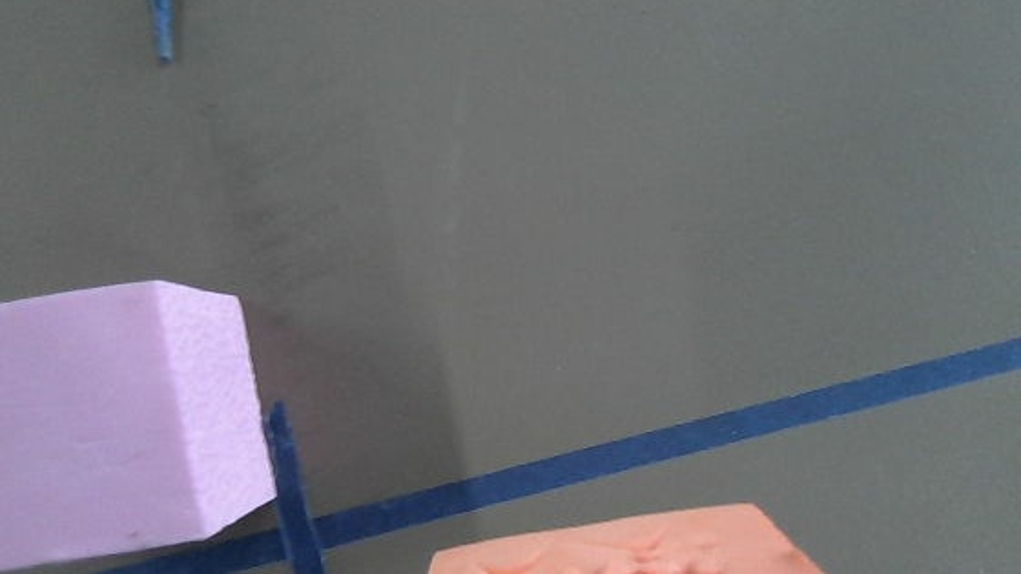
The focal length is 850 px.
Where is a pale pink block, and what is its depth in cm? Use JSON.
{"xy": [132, 427], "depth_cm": 19.7}
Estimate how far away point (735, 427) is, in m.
0.269
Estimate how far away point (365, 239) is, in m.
0.259
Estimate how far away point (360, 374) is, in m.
0.259
